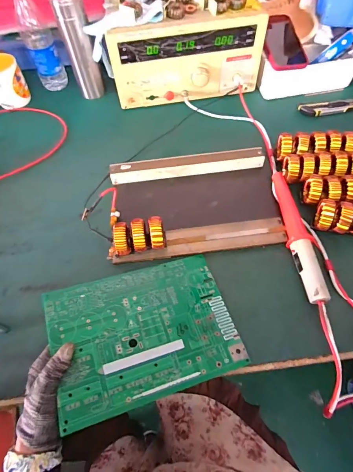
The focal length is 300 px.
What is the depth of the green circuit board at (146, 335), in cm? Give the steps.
Endpoints: (57, 412), (243, 341)
True size ~ 28.3 cm
Size in pixels = sqrt((243 - 57)**2 + (412 - 341)**2) = 199 px
Distance from the camera = focal length * true size / size in pixels = 300 * 28.3 / 199 = 42.7 cm
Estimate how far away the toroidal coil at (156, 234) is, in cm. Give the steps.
Endpoints: (154, 216), (159, 248)
True size ~ 5.4 cm
Size in pixels = sqrt((159 - 154)**2 + (248 - 216)**2) = 32 px
Distance from the camera = focal length * true size / size in pixels = 300 * 5.4 / 32 = 50.6 cm
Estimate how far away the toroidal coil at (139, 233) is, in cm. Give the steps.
Endpoints: (136, 218), (140, 251)
True size ~ 5.5 cm
Size in pixels = sqrt((140 - 136)**2 + (251 - 218)**2) = 33 px
Distance from the camera = focal length * true size / size in pixels = 300 * 5.5 / 33 = 50.0 cm
